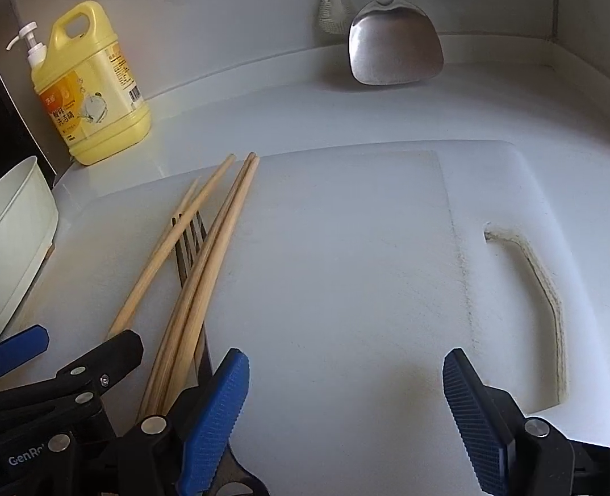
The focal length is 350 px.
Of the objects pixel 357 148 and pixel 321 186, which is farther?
pixel 357 148

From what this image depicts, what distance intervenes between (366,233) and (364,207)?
21 mm

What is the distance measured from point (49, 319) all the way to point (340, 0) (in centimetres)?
41.6

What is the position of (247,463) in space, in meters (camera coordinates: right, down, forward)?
(-0.024, 0.079, 0.112)

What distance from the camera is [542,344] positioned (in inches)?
4.49

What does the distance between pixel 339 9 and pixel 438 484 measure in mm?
426

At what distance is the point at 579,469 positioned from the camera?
51 millimetres

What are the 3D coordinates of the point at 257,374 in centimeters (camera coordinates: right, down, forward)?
(-2.1, 5.2, 13.8)

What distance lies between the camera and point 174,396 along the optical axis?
129mm

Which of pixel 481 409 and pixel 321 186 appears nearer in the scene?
pixel 481 409

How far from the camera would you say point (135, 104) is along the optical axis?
39.3cm

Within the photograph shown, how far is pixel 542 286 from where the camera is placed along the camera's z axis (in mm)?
131

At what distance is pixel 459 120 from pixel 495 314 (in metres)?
0.19

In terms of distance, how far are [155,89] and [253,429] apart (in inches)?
18.89

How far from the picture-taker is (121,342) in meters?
0.14

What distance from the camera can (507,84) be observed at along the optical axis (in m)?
0.30

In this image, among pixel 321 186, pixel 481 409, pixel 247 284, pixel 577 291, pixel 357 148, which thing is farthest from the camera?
pixel 357 148

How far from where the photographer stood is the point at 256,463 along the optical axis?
11.1 centimetres

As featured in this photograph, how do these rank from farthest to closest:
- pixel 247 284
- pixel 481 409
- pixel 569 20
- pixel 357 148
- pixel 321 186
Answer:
pixel 569 20 → pixel 357 148 → pixel 321 186 → pixel 247 284 → pixel 481 409

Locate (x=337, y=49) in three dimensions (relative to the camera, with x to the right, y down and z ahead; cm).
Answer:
(3.3, -24.1, 37.3)

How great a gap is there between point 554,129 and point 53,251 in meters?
0.46

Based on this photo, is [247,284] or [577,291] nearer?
[577,291]

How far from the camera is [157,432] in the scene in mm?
71
